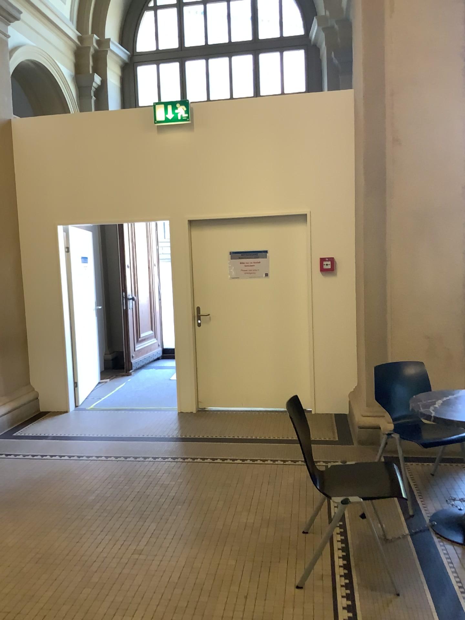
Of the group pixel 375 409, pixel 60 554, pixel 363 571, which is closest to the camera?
pixel 363 571

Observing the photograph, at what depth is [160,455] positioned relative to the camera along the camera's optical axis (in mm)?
4176

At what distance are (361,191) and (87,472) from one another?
3113 millimetres

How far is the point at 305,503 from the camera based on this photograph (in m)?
3.29

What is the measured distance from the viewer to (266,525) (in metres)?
3.03

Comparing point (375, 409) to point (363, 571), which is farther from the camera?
point (375, 409)

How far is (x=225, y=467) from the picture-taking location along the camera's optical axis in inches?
154

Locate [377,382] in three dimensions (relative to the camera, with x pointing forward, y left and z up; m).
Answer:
(3.96, -1.12, -0.61)

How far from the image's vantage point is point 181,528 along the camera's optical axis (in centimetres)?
303

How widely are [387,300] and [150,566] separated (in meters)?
2.65

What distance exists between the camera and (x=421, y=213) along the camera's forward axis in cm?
394

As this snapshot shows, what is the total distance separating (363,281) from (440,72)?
1654 mm

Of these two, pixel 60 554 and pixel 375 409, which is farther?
pixel 375 409

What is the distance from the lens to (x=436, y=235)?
12.9 ft

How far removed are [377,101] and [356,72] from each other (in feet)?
1.29

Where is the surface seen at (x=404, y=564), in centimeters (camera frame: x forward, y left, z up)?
(257, -86, -130)

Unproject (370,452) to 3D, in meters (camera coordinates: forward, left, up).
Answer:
(3.99, -1.07, -1.16)

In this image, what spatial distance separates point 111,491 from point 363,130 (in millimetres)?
3360

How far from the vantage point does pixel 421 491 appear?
333 cm

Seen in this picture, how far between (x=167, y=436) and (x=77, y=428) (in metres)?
0.89

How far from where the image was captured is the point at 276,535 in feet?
9.56

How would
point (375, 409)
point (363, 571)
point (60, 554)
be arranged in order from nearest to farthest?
1. point (363, 571)
2. point (60, 554)
3. point (375, 409)
